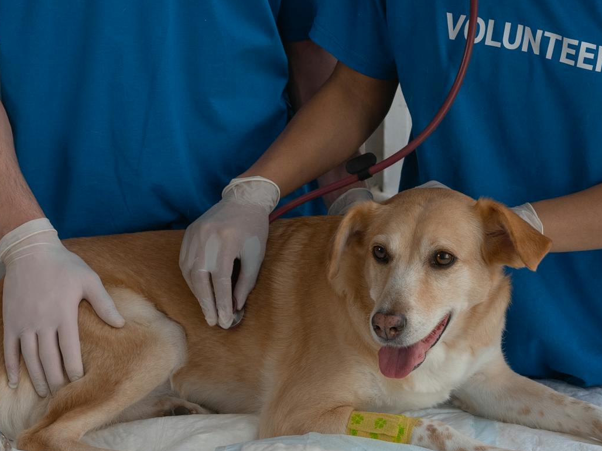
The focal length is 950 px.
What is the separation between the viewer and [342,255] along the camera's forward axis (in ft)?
5.58

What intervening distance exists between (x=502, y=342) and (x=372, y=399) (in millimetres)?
295

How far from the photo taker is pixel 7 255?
5.27ft

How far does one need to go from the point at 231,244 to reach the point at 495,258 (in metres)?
0.45

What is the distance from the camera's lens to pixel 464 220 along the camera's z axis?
1571mm

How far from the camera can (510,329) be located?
1.78 m

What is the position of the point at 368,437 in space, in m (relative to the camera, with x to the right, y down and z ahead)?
(0.10, 0.33, 1.49)

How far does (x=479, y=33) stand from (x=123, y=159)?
706 mm

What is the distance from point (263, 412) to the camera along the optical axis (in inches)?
66.2

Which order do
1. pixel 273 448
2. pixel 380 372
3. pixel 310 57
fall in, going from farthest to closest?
pixel 310 57 > pixel 380 372 > pixel 273 448

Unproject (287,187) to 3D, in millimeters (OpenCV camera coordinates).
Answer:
(-24, -71, 1774)

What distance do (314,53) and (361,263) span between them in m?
0.52

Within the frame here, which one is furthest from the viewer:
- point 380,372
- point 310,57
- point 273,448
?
point 310,57

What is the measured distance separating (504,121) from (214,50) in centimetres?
55

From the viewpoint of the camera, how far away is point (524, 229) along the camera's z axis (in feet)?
4.73

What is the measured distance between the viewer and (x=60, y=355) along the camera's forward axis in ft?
5.35

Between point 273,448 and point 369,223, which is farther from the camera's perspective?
point 369,223

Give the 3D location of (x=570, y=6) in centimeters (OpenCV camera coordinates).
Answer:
(44, -36, 153)

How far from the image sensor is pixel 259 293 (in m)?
1.84

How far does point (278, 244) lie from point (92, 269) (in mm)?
380

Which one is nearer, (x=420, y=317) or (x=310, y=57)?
(x=420, y=317)

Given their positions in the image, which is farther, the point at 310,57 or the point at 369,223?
the point at 310,57

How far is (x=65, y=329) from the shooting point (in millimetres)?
1583
